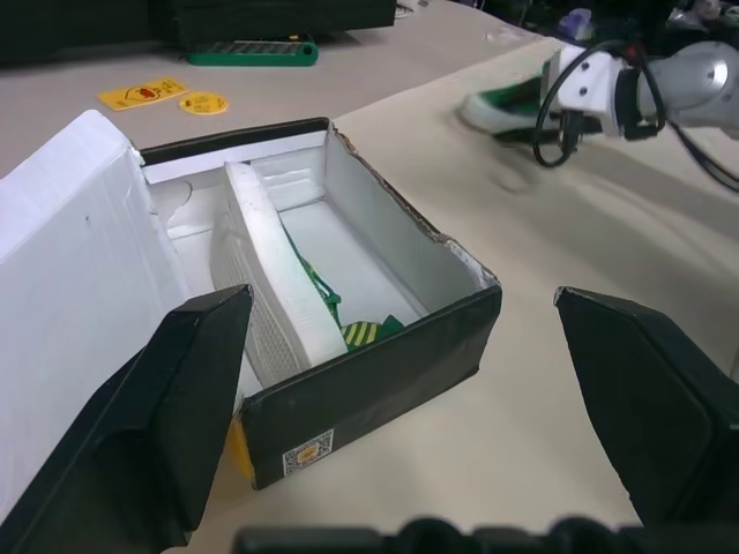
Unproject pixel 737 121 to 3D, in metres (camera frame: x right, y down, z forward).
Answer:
(0.250, -0.106, 0.305)

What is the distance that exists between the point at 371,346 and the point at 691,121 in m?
0.308

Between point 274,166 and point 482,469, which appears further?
point 274,166

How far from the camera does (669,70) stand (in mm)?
320

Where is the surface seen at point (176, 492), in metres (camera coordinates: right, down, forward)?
(-0.027, 0.031, 0.064)

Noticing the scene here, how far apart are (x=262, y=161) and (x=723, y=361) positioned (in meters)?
0.318

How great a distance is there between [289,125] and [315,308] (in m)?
0.145

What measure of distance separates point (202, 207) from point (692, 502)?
281mm

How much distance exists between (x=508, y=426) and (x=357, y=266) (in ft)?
0.425

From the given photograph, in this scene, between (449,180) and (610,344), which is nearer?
(610,344)

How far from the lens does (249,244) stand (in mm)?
226

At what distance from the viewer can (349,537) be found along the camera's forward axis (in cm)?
4.8

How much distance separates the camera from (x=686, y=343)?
0.071 m

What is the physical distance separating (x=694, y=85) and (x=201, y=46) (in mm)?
455

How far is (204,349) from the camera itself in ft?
0.244

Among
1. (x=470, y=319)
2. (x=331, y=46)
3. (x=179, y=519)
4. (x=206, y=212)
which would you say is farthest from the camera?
(x=331, y=46)

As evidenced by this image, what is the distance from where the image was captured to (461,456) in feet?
0.727

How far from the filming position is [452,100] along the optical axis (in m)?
0.501

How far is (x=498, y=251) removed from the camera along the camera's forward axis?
334mm

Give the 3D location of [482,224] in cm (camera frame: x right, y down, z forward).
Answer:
(8.8, -4.1, 35.3)

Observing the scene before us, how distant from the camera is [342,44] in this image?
1.934 feet

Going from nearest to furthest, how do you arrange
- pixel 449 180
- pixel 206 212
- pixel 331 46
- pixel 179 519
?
pixel 179 519 → pixel 206 212 → pixel 449 180 → pixel 331 46

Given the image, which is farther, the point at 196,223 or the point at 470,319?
the point at 196,223
